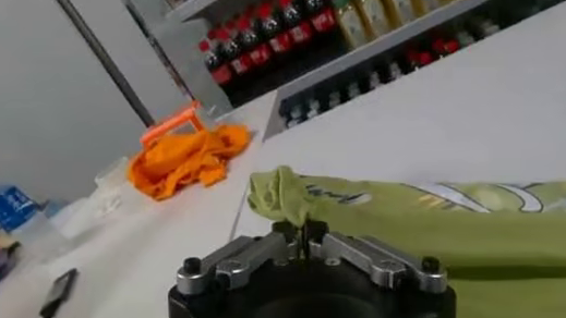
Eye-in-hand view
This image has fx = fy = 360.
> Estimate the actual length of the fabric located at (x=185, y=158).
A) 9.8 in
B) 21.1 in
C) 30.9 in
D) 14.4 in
A
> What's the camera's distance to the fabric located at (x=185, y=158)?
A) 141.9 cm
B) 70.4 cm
B
